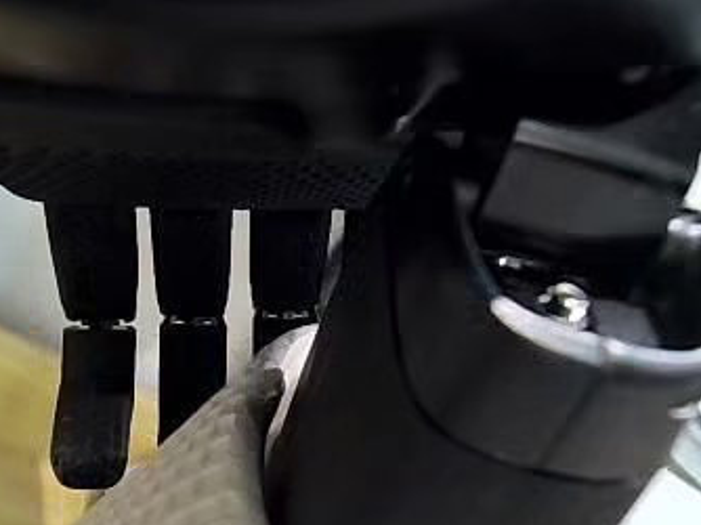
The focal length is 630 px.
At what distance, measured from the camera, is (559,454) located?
0.061 m

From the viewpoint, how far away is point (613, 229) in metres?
0.063

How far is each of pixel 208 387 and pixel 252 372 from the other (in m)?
0.054

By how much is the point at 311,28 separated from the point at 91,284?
4.22 inches

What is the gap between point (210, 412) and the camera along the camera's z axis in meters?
0.088

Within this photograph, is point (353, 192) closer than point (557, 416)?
No

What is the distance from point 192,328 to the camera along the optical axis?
5.86 inches

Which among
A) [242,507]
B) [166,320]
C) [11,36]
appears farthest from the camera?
[166,320]

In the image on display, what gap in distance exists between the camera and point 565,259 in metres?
0.064

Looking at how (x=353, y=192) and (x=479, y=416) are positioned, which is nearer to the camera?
(x=479, y=416)

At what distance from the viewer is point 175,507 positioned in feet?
0.248

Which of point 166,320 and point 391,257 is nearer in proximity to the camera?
point 391,257

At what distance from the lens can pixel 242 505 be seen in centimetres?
7.3

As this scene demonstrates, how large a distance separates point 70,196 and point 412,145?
0.048m

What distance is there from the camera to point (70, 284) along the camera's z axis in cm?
14.0

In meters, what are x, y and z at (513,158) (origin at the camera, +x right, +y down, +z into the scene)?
(0.013, -0.009, 0.057)

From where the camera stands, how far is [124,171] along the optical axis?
0.079 metres

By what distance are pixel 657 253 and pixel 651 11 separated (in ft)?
0.074

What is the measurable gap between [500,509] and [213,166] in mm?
51

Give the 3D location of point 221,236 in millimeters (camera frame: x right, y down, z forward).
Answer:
(-29, -6, 140)

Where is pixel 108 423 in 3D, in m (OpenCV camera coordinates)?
(-0.055, 0.037, 0.136)

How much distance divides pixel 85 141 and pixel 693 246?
2.36 inches

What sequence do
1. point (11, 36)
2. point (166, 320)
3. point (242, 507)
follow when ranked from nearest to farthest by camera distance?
1. point (11, 36)
2. point (242, 507)
3. point (166, 320)
